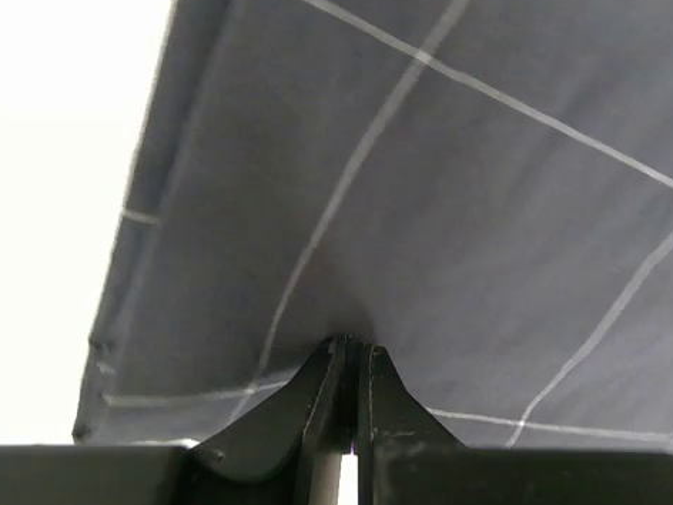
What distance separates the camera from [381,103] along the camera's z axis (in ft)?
0.353

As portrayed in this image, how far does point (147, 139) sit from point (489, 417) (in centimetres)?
13.5

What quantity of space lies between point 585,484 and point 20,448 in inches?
1.37

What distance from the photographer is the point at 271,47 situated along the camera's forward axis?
3.78 inches

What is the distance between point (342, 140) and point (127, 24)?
0.041 metres

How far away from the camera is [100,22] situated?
93mm

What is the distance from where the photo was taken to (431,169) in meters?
0.120

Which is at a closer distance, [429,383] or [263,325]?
[263,325]

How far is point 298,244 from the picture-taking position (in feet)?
0.399

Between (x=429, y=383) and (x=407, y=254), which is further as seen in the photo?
(x=429, y=383)

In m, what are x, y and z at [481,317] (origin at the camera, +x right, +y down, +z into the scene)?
(0.040, 0.018, 0.151)

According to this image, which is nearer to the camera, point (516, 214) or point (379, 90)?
point (379, 90)

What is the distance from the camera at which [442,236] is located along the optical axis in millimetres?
131

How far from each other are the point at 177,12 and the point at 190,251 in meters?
0.044

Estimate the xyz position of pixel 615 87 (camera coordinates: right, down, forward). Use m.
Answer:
(0.060, -0.036, 0.119)

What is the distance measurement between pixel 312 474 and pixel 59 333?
8.1 centimetres

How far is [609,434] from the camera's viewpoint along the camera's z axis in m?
0.205

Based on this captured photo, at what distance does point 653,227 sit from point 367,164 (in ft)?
0.285

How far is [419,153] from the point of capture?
0.382 ft

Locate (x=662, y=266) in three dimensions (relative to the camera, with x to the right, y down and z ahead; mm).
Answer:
(95, 4, 157)

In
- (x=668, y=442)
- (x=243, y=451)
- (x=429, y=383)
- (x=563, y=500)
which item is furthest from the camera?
(x=668, y=442)

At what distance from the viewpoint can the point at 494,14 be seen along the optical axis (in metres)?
0.103

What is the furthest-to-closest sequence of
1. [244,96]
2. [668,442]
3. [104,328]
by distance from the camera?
1. [668,442]
2. [104,328]
3. [244,96]
